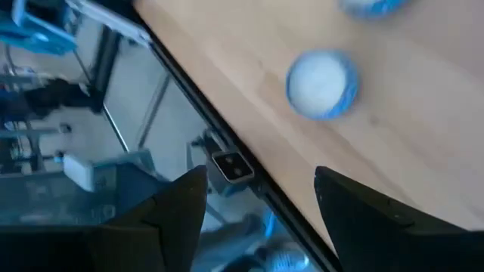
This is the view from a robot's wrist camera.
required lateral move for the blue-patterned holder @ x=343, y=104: right
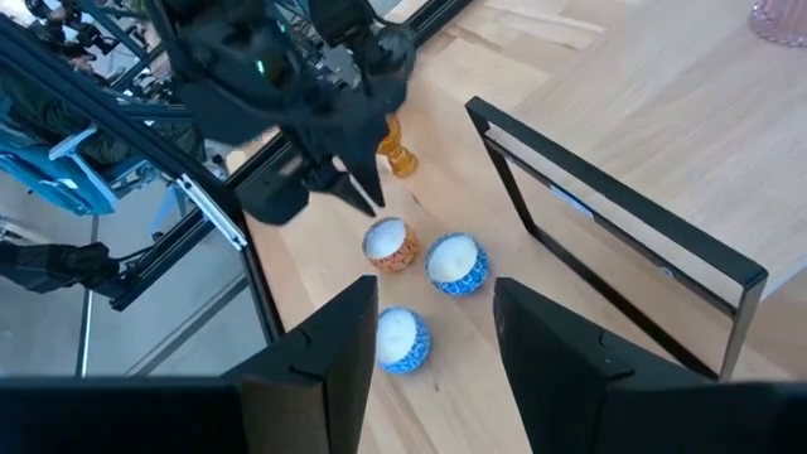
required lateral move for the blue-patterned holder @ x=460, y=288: right
